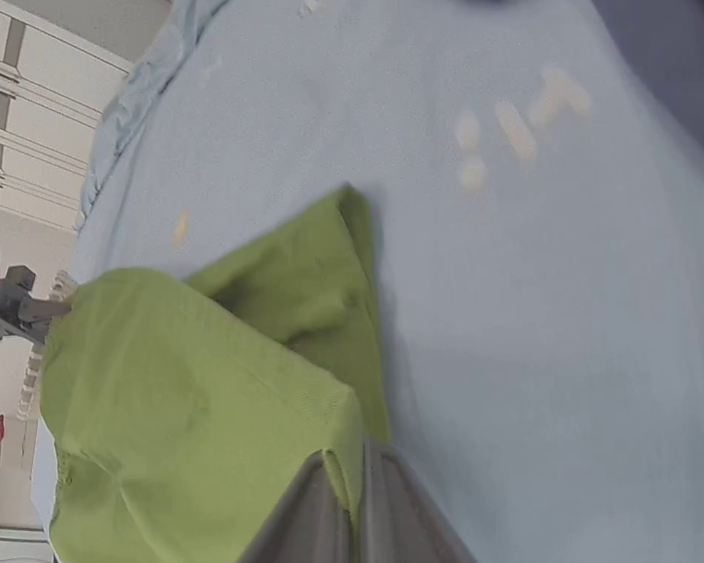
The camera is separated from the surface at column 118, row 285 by 10 in.
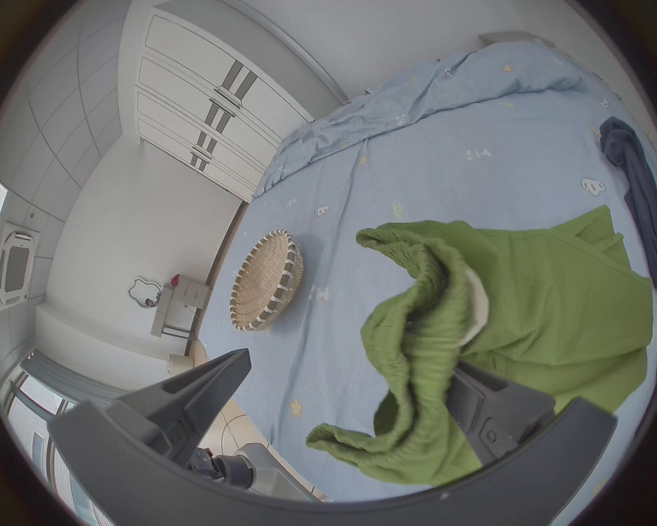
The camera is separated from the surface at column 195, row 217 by 98 in.
